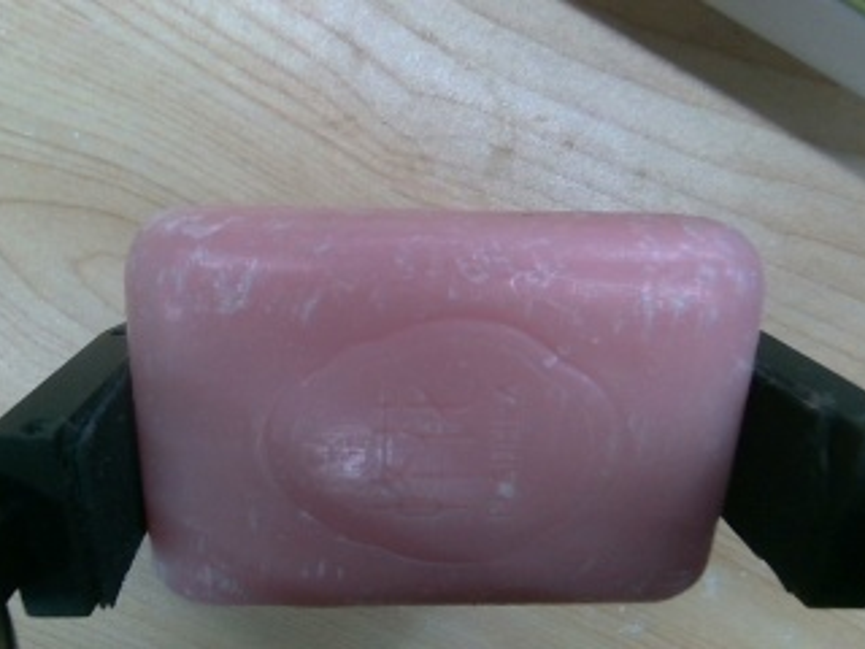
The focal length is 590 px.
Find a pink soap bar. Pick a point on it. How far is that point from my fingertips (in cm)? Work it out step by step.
Where the fingertips would meet: at (436, 369), depth ≈ 11.2 cm
Pink soap bar: at (441, 385), depth ≈ 6.9 cm
Ahead = object depth − fingertip depth = 6.9 − 11.2 = -4.3 cm
Right of the fingertips ≈ -0.3 cm
Down from the fingertips ≈ -0.1 cm
Straight-line distance = √(ahead² + right² + down²) = √((-4.3)² + (-0.3)² + (-0.1)²) = 4.3 cm
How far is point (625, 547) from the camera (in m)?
0.08
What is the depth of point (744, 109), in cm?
12.2
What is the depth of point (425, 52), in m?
0.12
